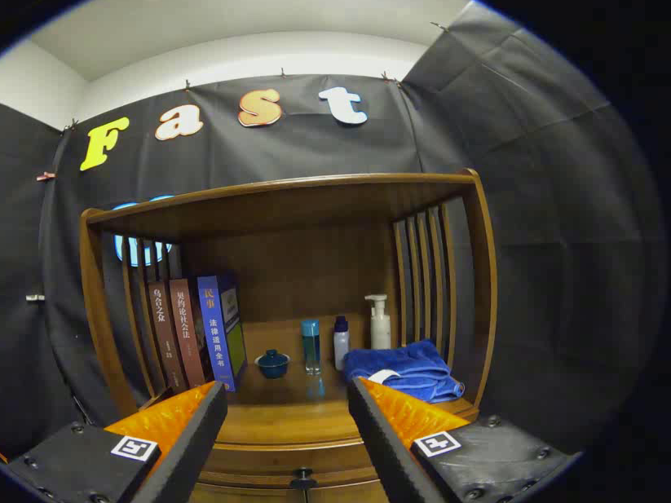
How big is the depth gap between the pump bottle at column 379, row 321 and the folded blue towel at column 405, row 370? 200 mm
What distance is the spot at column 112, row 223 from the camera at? 313 mm
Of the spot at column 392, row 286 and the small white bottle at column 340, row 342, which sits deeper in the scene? The spot at column 392, row 286
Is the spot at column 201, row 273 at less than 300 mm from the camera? No
